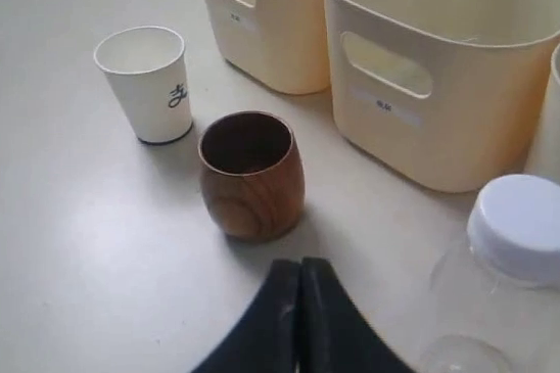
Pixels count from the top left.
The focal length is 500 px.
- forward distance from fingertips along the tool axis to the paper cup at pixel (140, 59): 0.360 meters
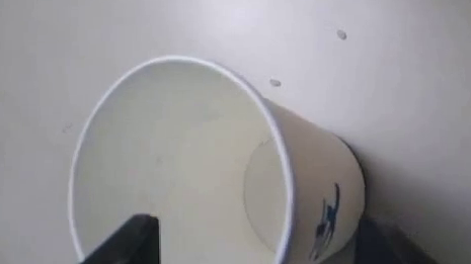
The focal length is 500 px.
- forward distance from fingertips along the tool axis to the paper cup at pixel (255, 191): 0.091 meters
